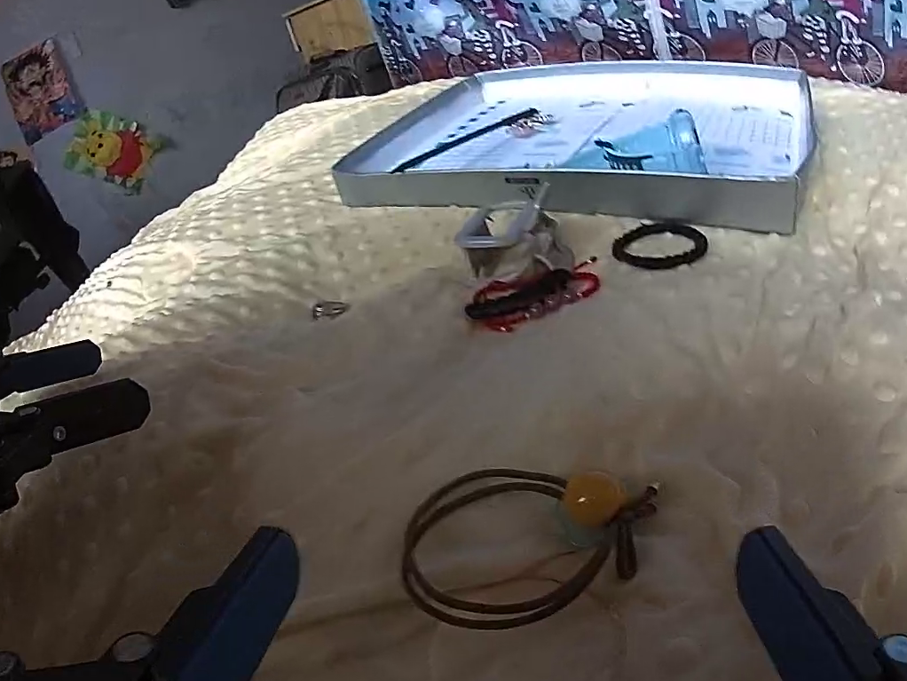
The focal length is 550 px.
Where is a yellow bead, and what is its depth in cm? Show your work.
Position in the image: (595, 495)
Endpoints: (570, 476), (612, 518)
Size in the image = sqrt((612 - 570)^2 + (518 - 476)^2) = 59 px
True size ≈ 1.7 cm
Distance = focal length * true size / size in the image = 550 * 1.7 / 59 = 15.8 cm
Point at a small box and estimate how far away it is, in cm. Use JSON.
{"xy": [333, 23], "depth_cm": 142.7}
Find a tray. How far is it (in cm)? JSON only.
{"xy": [753, 114], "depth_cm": 39.0}
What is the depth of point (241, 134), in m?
2.09
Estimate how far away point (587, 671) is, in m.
0.12
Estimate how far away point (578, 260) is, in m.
0.29
